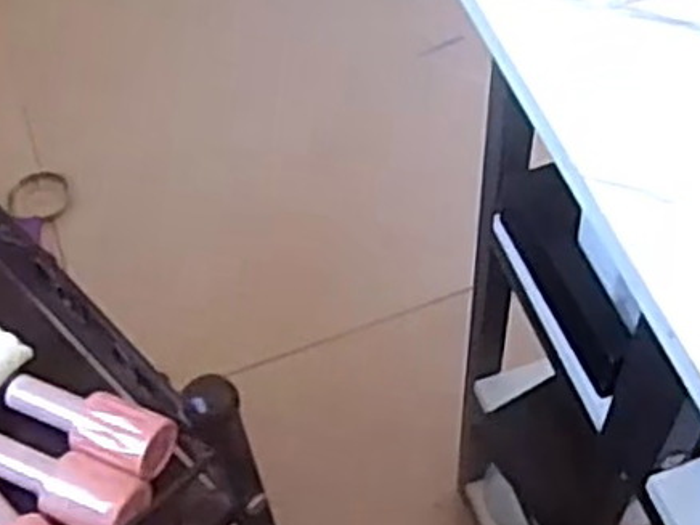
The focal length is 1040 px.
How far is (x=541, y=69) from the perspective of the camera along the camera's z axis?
1.750 ft

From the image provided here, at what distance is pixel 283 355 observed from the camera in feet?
4.722

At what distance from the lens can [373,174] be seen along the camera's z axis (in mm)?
1410

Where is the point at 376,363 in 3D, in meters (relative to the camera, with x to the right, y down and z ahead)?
(0.038, 0.134, 1.404)

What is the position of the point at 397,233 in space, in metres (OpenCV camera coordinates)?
(0.065, -0.040, 1.400)

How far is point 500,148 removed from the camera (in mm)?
696

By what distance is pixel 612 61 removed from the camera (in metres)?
0.531

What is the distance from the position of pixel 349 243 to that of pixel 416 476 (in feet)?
1.047

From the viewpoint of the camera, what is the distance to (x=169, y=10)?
6.397 feet

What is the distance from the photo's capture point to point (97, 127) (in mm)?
1471

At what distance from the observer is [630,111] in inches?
20.31

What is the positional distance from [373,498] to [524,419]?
1.735 ft

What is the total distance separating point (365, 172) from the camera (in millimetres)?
1414

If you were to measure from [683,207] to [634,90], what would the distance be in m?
0.076

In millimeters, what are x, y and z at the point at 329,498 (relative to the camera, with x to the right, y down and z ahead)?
(-23, 310, 1407)

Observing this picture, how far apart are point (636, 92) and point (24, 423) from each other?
1.151 feet
